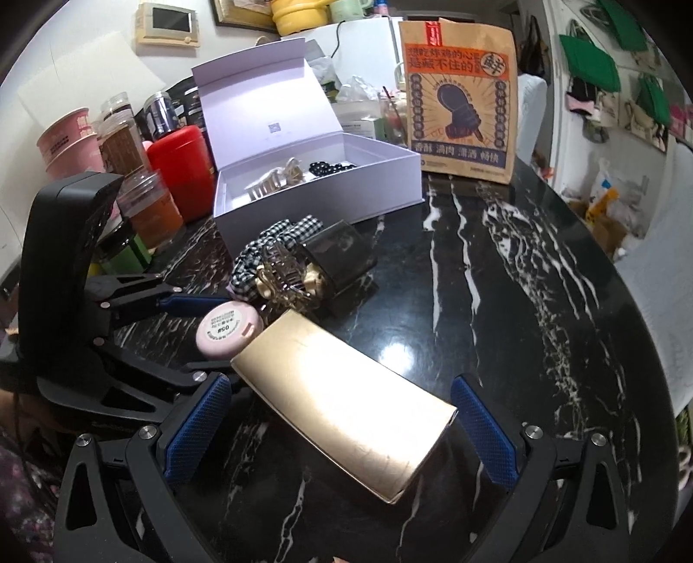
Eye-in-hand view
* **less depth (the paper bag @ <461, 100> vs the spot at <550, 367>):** spot at <550, 367>
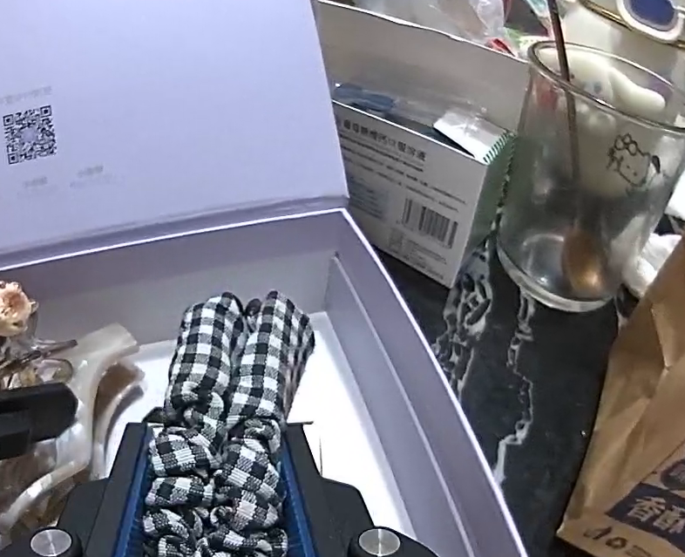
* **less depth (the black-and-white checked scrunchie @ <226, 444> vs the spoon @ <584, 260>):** black-and-white checked scrunchie
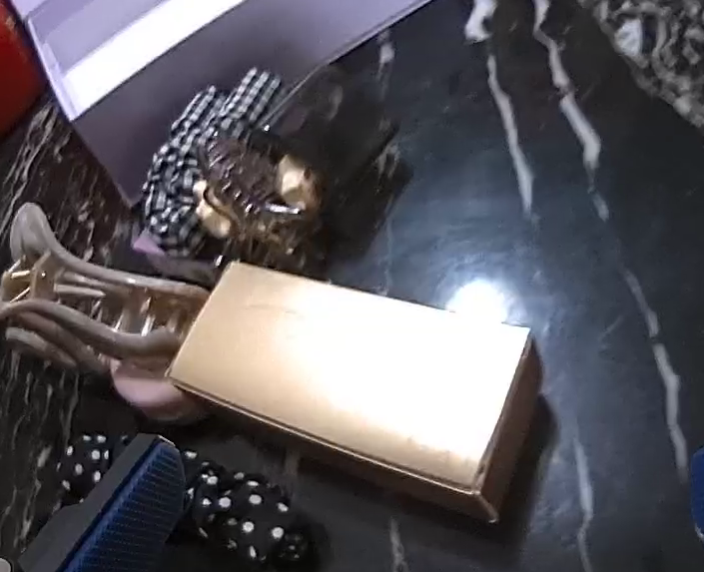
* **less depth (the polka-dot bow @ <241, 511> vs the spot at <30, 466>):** polka-dot bow @ <241, 511>
